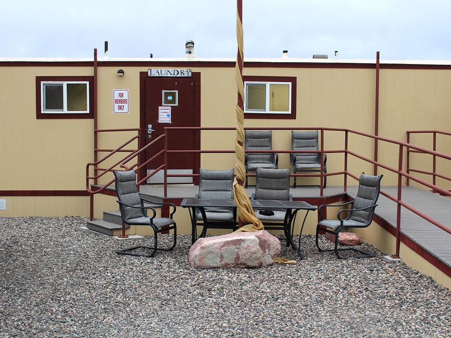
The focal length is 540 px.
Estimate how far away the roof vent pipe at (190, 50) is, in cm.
953.9
